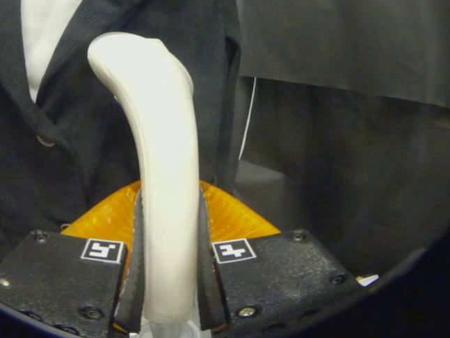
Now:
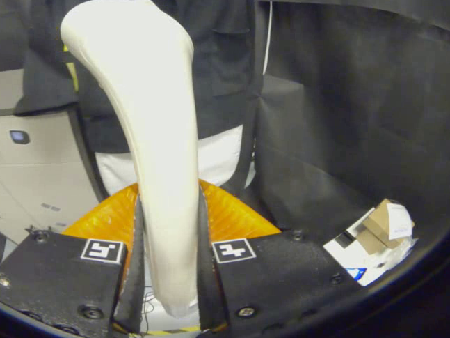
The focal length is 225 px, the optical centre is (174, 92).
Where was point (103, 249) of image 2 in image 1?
on the gripper
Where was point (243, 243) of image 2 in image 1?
on the gripper
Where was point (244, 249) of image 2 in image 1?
on the gripper
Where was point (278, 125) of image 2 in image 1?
hidden
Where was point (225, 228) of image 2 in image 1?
on the gripper
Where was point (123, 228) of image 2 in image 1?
on the gripper
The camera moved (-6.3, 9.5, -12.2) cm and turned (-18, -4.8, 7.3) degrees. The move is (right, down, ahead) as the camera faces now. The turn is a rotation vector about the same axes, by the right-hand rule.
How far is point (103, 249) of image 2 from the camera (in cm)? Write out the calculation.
Same point in image 1: it moves with the camera, so can't triangulate
Depth ≈ 6.0 cm
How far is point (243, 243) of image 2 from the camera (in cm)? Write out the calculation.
Same point in image 1: it moves with the camera, so can't triangulate
Depth ≈ 6.4 cm
